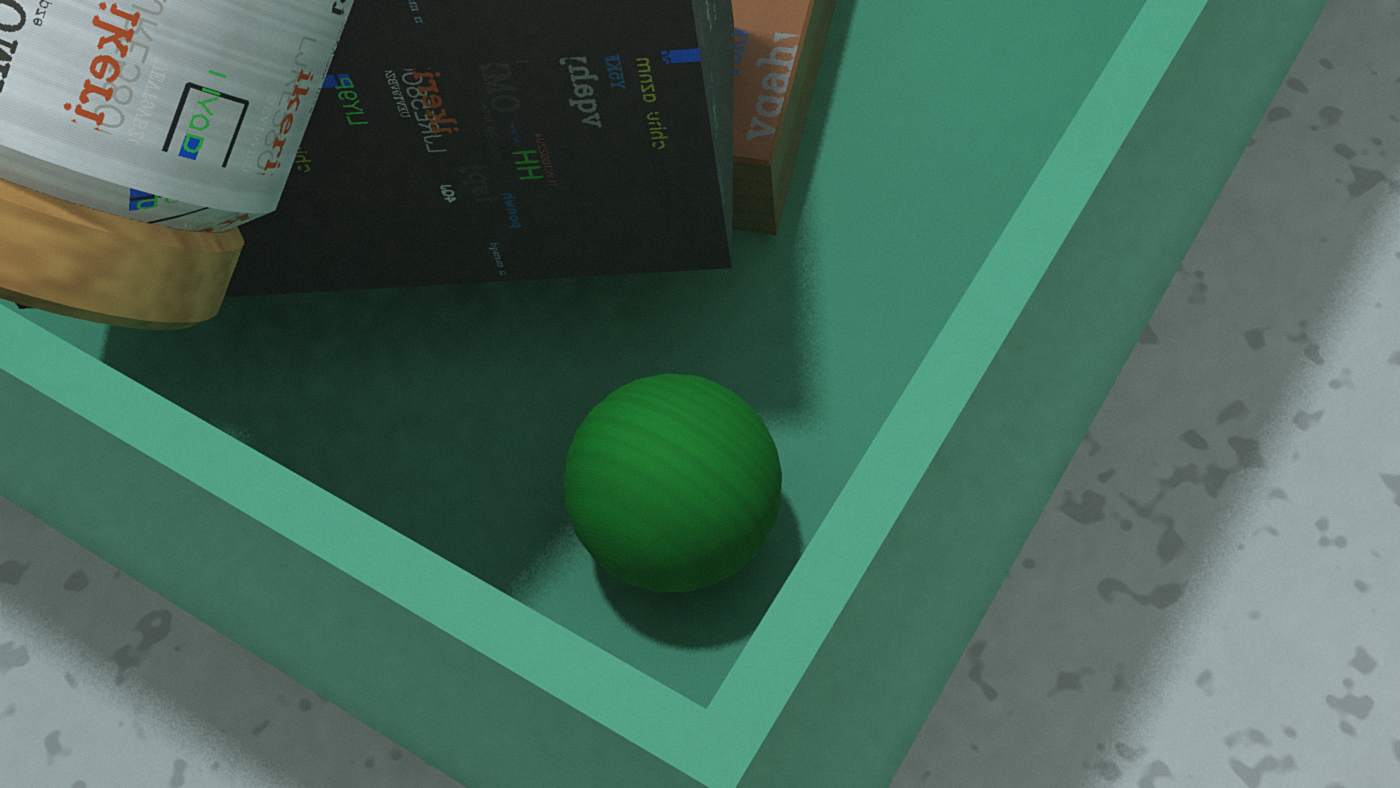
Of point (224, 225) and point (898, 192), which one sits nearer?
point (224, 225)

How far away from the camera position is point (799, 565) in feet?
0.584

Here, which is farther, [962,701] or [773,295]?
[773,295]

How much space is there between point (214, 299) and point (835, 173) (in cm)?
15.5

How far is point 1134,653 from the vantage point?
11.54 inches

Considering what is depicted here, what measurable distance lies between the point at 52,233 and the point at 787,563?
0.490 ft

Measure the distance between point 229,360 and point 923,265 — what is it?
147 mm

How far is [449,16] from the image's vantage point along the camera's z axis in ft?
0.815

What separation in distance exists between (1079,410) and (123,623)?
18.8 cm

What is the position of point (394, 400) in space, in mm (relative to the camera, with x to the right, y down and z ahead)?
(-63, 1, 329)

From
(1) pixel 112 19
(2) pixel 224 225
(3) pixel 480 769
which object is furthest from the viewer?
(3) pixel 480 769

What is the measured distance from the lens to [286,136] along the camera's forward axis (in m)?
0.227

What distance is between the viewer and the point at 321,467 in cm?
32.3

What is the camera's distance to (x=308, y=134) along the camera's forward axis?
270mm

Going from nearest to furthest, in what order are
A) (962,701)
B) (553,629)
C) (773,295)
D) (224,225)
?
1. (553,629)
2. (224,225)
3. (962,701)
4. (773,295)

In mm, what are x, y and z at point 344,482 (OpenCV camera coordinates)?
(-71, 18, 321)

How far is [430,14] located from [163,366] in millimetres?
126

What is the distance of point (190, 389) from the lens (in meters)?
0.335

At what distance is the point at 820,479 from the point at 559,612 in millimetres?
57

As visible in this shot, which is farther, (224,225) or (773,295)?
(773,295)

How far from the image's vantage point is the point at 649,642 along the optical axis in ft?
0.981

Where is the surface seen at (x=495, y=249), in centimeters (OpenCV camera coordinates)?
(-3.8, -2.7, 29.4)

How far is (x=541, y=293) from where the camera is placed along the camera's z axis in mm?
339
